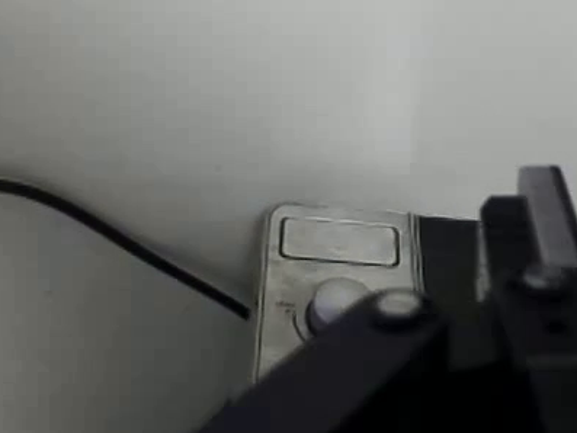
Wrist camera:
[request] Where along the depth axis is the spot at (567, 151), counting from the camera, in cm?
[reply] roughly 51.0cm
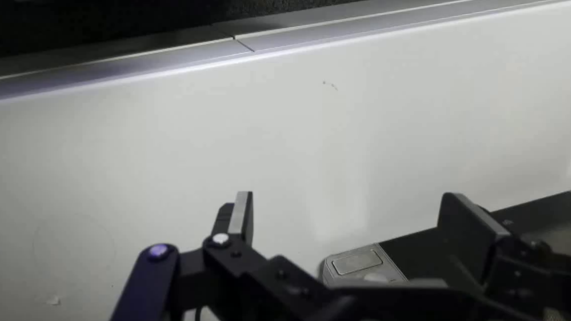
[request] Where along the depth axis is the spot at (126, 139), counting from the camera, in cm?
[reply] roughly 33.6cm
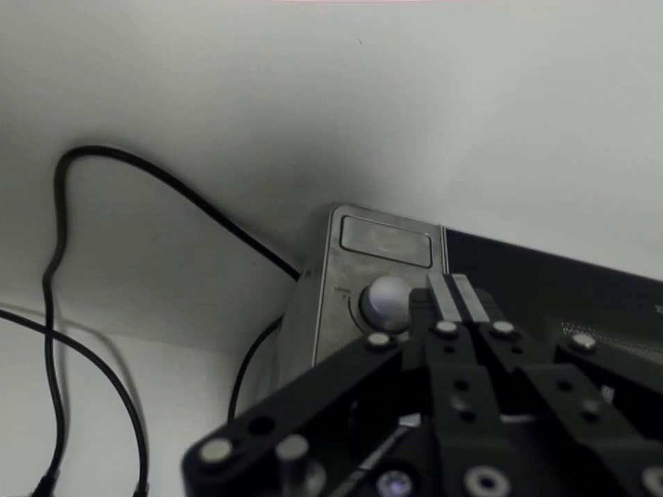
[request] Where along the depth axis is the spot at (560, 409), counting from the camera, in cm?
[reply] roughly 8.8cm
